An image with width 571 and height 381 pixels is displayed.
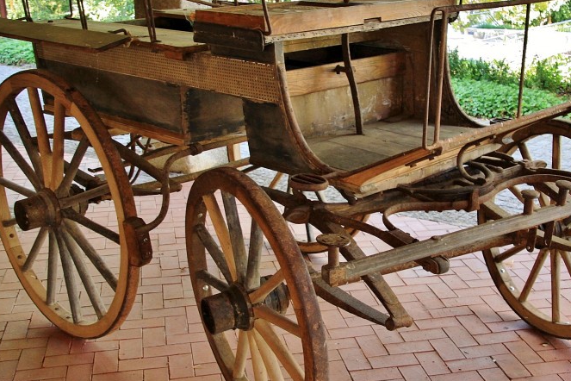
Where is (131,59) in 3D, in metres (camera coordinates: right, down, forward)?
(-0.60, -0.51, 2.85)

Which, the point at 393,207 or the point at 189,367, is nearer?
the point at 393,207

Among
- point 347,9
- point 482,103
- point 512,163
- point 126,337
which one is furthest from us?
point 482,103

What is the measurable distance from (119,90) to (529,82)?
21.9ft

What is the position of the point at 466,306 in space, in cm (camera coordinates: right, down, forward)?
(90, 58, 360)

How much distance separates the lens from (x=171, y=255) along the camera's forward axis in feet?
14.2

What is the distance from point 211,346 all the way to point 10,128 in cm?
579

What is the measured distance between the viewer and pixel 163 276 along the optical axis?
408 cm

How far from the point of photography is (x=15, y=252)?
11.8 ft

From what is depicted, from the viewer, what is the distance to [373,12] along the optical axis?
7.99ft

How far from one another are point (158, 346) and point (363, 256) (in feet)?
4.49

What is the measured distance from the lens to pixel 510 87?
8441mm

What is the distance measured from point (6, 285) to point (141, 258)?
1.60 m

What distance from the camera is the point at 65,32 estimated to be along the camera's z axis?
120 inches

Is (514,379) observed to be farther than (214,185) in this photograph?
Yes

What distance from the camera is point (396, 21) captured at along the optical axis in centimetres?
255

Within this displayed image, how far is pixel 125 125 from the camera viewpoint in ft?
10.4

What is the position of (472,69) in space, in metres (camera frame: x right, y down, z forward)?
(2.42, -1.56, 9.18)

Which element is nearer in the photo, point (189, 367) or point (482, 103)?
point (189, 367)

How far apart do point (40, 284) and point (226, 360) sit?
122cm

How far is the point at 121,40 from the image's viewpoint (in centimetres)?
276

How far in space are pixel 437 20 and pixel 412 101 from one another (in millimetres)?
462

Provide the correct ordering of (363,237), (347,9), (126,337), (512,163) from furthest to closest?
(363,237) → (126,337) → (512,163) → (347,9)
